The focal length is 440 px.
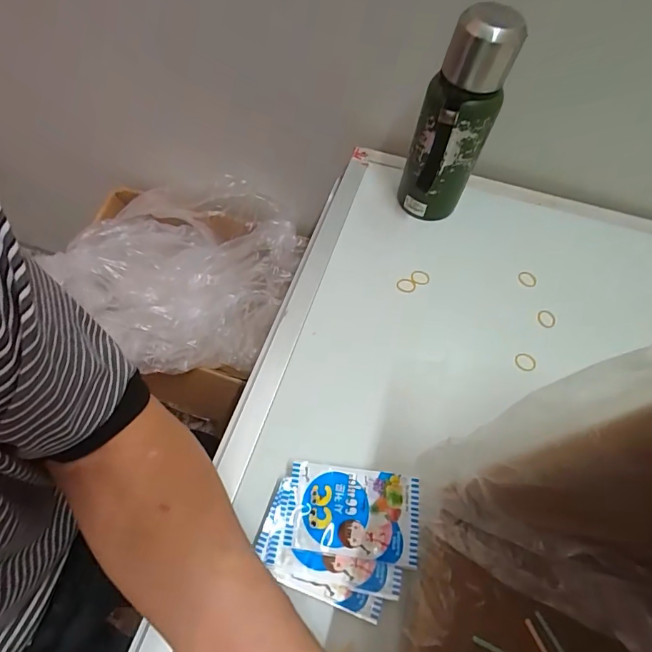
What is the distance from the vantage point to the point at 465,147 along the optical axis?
1.514 ft

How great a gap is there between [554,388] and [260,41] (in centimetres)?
33.0

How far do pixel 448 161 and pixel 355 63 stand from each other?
0.18 metres

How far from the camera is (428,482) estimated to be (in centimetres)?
34.2

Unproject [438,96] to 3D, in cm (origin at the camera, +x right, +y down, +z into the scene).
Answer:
(11.3, -23.2, 44.9)

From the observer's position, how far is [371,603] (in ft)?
1.06

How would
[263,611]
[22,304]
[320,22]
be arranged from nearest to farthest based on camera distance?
[22,304] → [263,611] → [320,22]

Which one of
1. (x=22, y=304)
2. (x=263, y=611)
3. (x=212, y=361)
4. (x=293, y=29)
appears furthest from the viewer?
(x=212, y=361)

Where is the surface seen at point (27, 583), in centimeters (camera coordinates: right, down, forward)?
(-20.4, 17.6, 28.5)

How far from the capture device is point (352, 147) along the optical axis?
58.9 centimetres

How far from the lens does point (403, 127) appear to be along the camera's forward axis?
0.53 m

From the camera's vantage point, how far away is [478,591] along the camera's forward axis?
0.33m

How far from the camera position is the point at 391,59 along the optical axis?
0.32 m

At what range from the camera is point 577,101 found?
46.4 cm

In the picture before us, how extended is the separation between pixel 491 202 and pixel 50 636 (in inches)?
26.31

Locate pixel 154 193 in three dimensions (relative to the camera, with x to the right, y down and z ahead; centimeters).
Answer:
(-31.3, -24.0, 78.1)

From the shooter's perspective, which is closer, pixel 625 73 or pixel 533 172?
pixel 625 73

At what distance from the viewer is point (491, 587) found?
33.2 cm

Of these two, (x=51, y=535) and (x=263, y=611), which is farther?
(x=51, y=535)

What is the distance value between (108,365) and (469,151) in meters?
0.41

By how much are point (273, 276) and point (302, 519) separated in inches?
17.53

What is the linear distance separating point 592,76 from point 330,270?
1.024ft

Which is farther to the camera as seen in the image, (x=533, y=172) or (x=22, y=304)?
(x=533, y=172)
